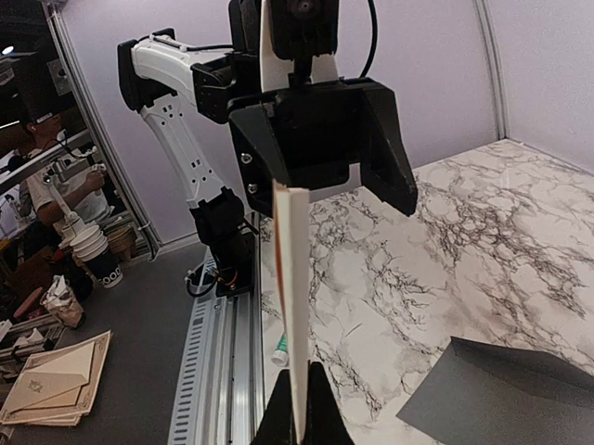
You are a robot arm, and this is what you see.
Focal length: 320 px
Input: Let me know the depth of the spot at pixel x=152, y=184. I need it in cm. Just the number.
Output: 75.0
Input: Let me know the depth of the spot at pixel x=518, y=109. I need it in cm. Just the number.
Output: 66.7
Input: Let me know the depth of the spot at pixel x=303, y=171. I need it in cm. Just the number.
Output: 20.8
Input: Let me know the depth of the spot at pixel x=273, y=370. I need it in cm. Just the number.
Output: 36.3
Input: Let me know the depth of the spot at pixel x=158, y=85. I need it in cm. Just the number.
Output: 45.2
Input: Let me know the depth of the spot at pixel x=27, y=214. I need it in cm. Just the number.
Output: 251.3
